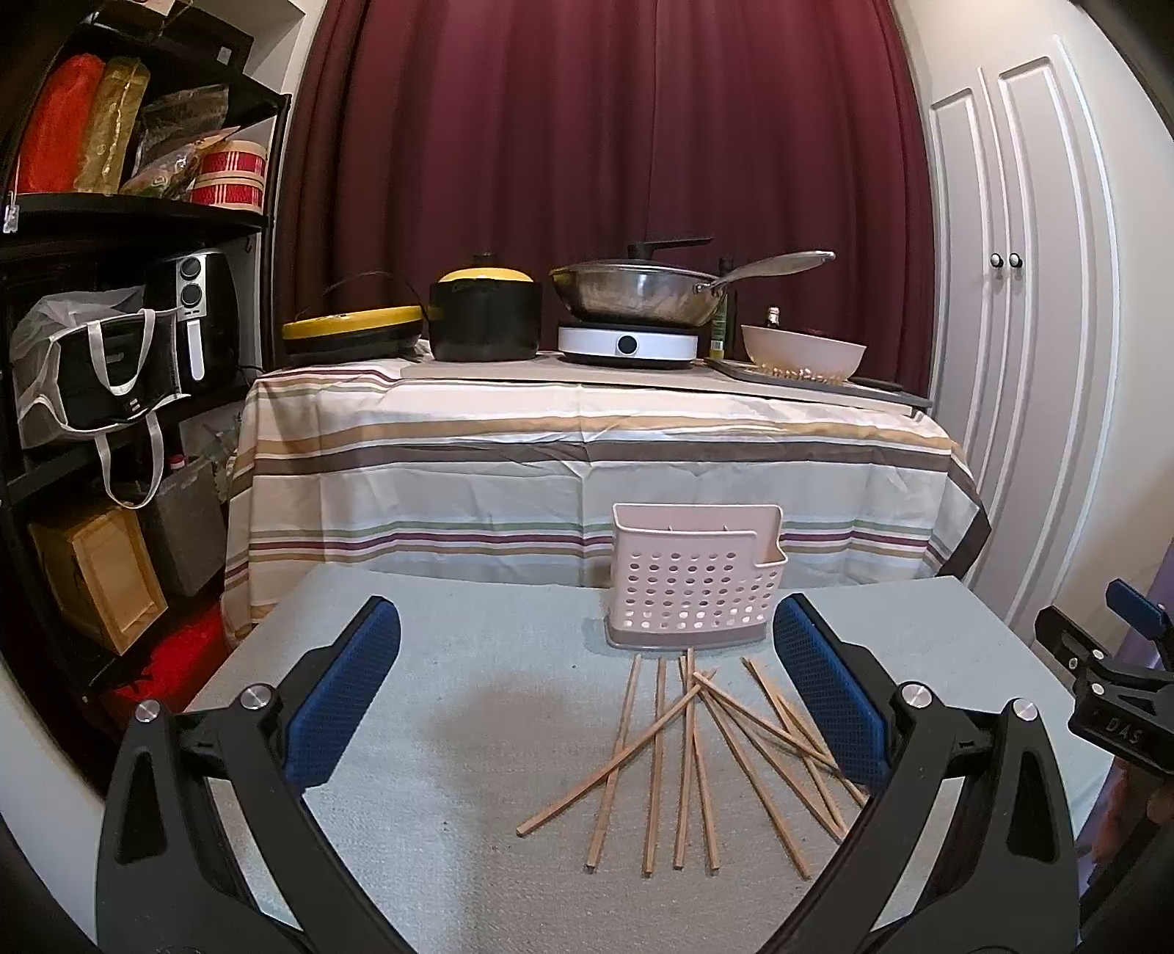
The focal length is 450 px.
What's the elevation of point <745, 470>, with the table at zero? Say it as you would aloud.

thirteen centimetres

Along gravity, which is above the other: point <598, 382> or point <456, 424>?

point <598, 382>

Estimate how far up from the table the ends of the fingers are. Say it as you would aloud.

twenty-five centimetres

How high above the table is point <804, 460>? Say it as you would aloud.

fifteen centimetres

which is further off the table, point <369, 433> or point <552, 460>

point <369, 433>

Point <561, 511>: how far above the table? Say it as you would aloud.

six centimetres

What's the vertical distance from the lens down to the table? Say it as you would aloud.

thirty-three centimetres

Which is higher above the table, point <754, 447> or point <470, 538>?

point <754, 447>

